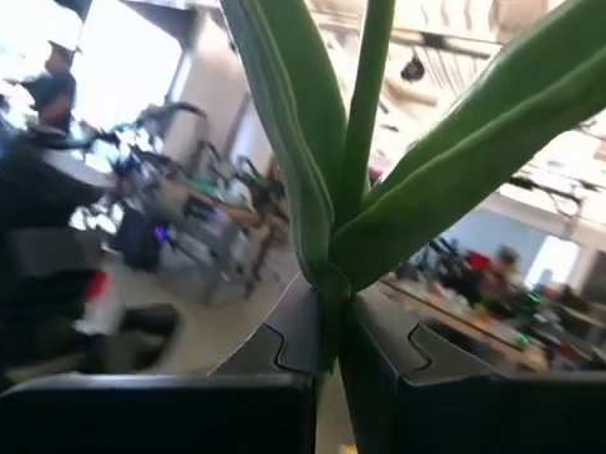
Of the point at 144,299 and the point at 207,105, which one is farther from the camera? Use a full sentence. In terms of distance to the camera, between the point at 207,105 and the point at 144,299 the larger belongs to the point at 207,105.
